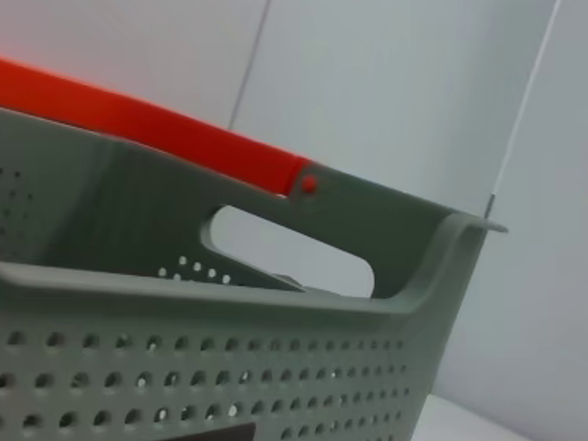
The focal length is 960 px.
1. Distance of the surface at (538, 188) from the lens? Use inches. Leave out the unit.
36.0
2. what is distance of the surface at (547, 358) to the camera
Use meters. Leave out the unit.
0.898
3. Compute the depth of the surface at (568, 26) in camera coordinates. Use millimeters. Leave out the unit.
908
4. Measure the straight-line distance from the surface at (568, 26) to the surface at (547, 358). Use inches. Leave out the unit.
12.4
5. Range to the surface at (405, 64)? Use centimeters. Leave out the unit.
75.2
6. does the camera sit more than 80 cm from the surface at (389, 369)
no
